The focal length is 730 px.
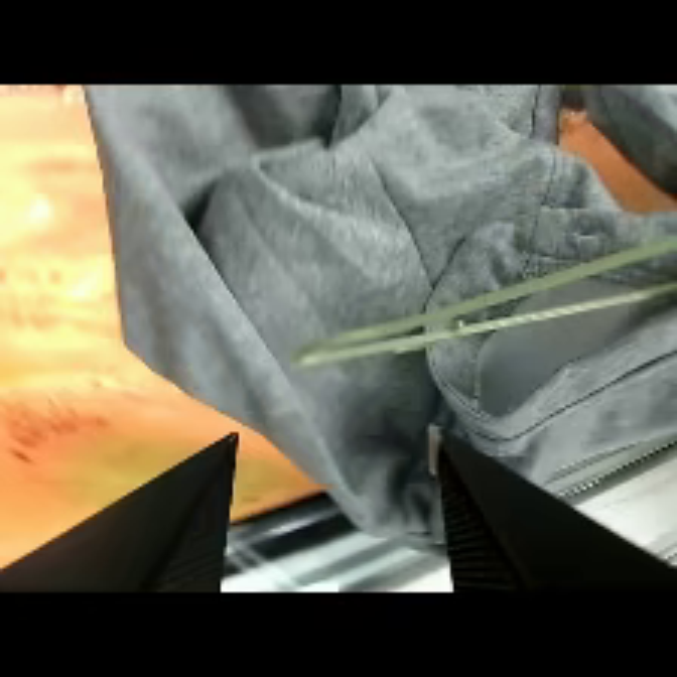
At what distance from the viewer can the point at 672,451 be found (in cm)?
57.2

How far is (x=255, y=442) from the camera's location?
37.7 centimetres

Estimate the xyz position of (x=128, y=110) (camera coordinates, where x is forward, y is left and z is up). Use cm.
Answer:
(32.1, 8.3, 10.6)

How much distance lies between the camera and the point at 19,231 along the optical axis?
31.4 cm

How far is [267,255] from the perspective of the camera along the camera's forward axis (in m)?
0.342

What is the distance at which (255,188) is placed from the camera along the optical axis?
337 mm

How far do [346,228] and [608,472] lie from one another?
0.315 meters

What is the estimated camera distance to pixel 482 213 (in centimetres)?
38.2

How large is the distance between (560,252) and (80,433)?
259 mm

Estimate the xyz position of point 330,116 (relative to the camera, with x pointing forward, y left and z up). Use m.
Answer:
(0.378, -0.008, 0.122)

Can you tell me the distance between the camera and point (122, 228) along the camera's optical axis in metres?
0.317

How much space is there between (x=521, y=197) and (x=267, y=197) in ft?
0.468

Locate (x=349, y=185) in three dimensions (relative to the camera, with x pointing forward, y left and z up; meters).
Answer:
(0.354, -0.016, 0.080)

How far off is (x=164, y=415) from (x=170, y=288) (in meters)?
0.069

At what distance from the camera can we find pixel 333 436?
0.377m

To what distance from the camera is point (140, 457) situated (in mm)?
347

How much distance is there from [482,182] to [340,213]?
8.5 cm

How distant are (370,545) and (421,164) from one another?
0.713ft
